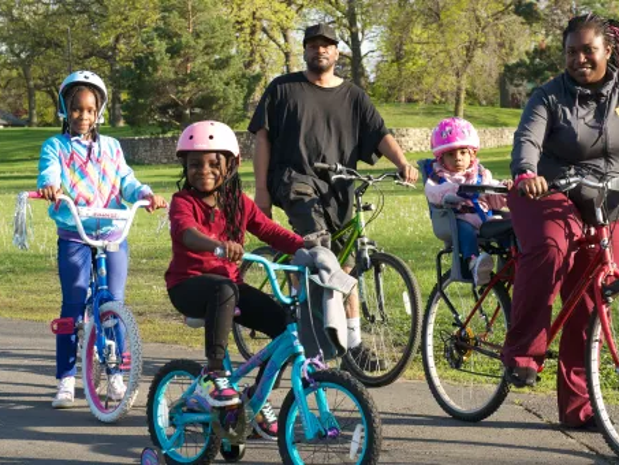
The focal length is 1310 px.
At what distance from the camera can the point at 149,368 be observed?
833 centimetres

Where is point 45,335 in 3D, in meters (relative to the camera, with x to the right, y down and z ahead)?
(-1.98, 0.78, 9.91)

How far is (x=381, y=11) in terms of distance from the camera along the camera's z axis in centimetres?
6744

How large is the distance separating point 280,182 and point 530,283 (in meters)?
2.50

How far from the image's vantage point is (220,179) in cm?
594

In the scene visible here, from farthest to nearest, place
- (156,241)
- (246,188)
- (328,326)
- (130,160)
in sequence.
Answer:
(130,160) > (246,188) > (156,241) > (328,326)

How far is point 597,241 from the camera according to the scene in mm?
5917

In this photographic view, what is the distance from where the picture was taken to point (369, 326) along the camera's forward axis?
312 inches

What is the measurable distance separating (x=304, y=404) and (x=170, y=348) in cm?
424

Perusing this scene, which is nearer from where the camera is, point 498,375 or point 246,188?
point 498,375

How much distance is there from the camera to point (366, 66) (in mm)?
75326

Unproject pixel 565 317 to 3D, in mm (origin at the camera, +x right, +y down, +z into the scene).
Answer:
(1174, 392, 6014)

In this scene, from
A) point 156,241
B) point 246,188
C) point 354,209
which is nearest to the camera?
point 354,209

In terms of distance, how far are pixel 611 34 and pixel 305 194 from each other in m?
2.51

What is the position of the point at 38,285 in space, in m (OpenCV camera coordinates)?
(-2.84, 0.55, 13.84)

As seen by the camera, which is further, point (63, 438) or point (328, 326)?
point (63, 438)

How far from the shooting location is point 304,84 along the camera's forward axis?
8.13 metres

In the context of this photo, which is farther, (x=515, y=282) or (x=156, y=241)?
(x=156, y=241)

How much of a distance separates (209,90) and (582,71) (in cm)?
5633

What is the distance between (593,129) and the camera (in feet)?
19.7

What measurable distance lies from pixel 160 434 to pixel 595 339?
6.49ft

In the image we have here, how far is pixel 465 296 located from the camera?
6853 mm

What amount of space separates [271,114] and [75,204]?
1414 millimetres
